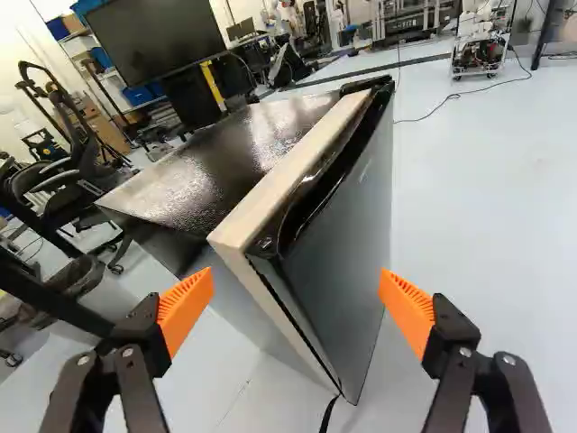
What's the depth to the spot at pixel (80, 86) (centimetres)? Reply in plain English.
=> Estimated at 323.4cm.
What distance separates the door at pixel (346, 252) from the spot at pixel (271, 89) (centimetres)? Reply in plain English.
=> Around 540.3cm.
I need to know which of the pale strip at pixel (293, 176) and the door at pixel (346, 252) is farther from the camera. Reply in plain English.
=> The door is the farther one.
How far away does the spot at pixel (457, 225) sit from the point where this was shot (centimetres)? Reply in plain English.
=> Looks like 106.4cm.
